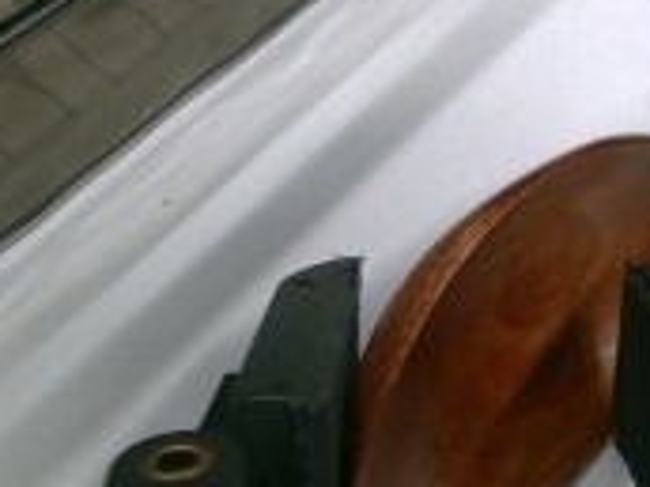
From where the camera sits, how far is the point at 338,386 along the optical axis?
0.245ft

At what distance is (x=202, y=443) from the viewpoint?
2.67 inches

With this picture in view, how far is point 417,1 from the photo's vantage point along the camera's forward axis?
146 millimetres

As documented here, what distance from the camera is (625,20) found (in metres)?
0.143

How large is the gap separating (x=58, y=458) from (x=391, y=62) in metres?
0.080

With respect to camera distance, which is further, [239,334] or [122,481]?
[239,334]

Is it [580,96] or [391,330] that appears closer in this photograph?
[391,330]

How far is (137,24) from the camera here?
0.374 feet

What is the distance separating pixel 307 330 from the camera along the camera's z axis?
8.0 centimetres

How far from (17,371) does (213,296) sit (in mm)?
28

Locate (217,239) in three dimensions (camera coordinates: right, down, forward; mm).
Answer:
(-15, 0, 124)

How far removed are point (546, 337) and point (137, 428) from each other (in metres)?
0.056

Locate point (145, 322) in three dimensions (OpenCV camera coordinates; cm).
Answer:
(-2.5, 1.1, 11.8)

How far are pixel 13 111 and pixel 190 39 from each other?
30mm

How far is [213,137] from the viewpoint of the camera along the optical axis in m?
0.133

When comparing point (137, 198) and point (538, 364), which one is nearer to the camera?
point (538, 364)

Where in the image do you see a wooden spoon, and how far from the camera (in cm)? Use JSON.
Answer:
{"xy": [508, 334], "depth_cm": 8.4}

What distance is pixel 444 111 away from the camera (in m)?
0.134
